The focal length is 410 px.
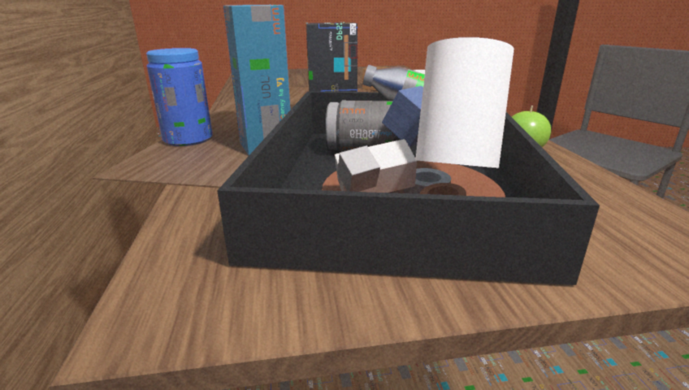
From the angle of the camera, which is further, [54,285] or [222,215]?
[54,285]

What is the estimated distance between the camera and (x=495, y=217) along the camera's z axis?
32.2cm

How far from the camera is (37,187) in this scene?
734 mm

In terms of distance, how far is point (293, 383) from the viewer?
4.051ft

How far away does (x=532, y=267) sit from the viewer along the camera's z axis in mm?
338

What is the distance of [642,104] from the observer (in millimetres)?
1755

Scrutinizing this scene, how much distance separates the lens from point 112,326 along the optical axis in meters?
0.31

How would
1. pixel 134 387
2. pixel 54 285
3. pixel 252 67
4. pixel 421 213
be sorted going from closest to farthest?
pixel 134 387
pixel 421 213
pixel 252 67
pixel 54 285

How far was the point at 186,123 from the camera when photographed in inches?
25.66

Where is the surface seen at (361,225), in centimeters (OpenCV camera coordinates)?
(1.4, 2.5, 33.8)

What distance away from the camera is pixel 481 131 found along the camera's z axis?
376 mm

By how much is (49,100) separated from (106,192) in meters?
0.28

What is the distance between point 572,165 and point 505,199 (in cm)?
34.1

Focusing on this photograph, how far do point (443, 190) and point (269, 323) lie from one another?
0.764 feet

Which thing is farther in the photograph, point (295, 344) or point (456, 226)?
point (456, 226)

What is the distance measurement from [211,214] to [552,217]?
344mm

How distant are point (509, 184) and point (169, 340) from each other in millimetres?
413

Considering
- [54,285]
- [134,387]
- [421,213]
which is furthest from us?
[54,285]

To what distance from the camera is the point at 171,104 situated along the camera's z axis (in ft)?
2.08

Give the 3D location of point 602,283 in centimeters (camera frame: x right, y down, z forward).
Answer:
(21.9, 7.5, 34.6)

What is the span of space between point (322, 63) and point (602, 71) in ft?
5.51

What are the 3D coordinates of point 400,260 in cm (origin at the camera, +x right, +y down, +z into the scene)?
(4.8, 5.6, 34.8)
